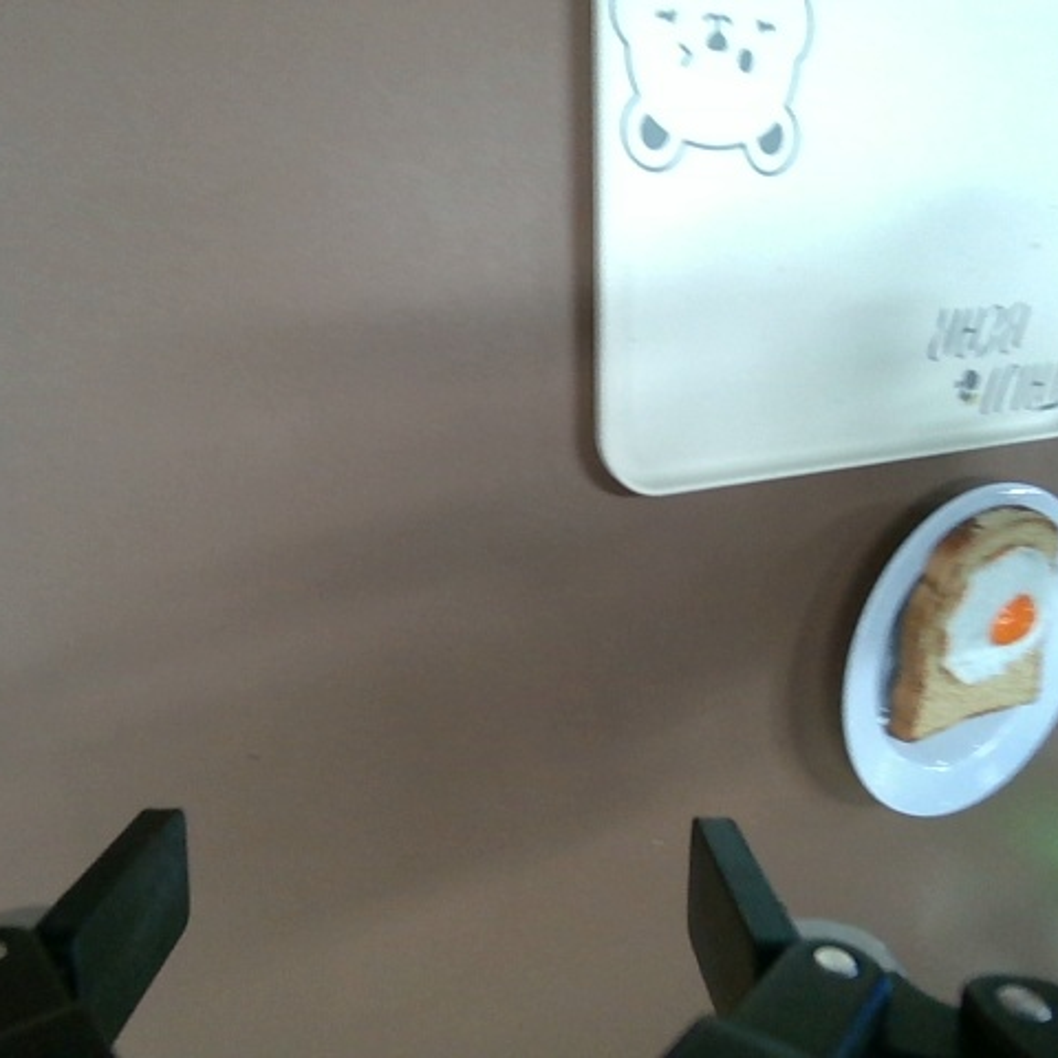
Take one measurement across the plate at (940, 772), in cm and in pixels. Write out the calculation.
Real size ≈ 21.6 cm
Opposite edges: (895, 809), (1040, 490)
Size in the image = √((1040 − 895)² + (809 − 490)²) = 350 px
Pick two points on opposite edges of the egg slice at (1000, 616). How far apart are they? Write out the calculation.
Real size ≈ 9.1 cm
Opposite edges: (968, 685), (1032, 549)
Size in the image = √((1032 − 968)² + (685 − 549)²) = 150 px
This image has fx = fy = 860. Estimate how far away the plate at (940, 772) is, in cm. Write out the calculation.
Depth = focal length × real size / size in the image = 860 × 21.6 / 350 = 53.1 cm
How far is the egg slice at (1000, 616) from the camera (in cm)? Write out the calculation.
Depth = focal length × real size / size in the image = 860 × 9.1 / 150 = 52.2 cm
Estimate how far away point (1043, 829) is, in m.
0.670
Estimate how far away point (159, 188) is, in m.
0.321
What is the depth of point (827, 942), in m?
0.109
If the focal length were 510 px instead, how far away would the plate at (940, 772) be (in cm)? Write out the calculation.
Depth = focal length × real size / size in the image = 510 × 21.6 / 350 = 31.5 cm
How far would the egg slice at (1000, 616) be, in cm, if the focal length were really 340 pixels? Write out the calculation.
Depth = focal length × real size / size in the image = 340 × 9.1 / 150 = 20.6 cm
